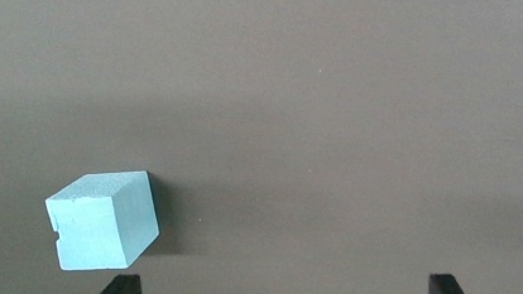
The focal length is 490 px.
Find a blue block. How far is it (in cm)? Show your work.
Position in the image: (104, 215)
Opposite edges: (55, 232), (154, 211)
Size in the image = sqrt((154 - 55)^2 + (232 - 211)^2) = 101 px
Physical size ≈ 7.9 cm
Distance = focal length * physical size / size in the image = 490 * 7.9 / 101 = 38.3 cm
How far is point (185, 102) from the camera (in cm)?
41.3
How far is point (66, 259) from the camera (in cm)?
36.9
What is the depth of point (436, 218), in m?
0.413
